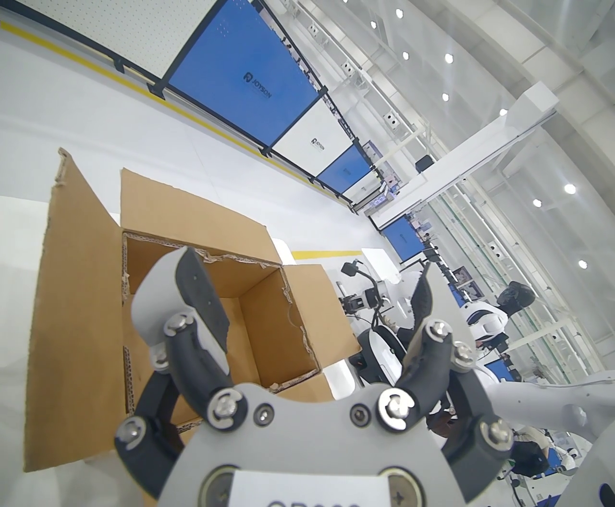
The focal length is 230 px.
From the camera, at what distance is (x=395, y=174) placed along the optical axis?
6034 millimetres

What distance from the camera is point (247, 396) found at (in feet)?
0.202

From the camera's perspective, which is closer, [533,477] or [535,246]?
[533,477]

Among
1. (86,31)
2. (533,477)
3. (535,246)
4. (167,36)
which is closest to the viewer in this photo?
(86,31)

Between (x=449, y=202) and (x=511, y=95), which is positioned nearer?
(x=511, y=95)

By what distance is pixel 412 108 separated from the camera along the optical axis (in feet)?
19.322

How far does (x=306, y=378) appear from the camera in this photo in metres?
0.385

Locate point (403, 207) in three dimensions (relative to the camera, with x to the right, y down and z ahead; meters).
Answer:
(2.149, -1.079, 5.330)

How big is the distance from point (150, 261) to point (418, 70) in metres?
7.428

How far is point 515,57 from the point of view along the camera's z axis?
364.2cm

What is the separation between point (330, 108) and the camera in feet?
9.787

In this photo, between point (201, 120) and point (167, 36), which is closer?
point (167, 36)

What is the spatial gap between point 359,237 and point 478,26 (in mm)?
4625

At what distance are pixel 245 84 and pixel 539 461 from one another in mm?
6351

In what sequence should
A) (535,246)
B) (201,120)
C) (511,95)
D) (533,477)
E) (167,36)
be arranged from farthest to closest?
(535,246) > (511,95) > (533,477) > (201,120) > (167,36)

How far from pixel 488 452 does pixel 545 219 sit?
774.2 centimetres

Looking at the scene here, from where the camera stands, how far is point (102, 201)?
108.6cm

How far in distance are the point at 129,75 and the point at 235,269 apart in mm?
2359

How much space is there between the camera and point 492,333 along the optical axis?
1.536m

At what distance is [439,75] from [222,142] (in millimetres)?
5706

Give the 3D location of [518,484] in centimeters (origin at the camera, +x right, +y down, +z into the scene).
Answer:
(334.2, 372.1, 312.4)

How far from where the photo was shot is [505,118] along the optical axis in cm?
410.1

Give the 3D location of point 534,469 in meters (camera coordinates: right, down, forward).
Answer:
(3.393, 3.289, 2.948)
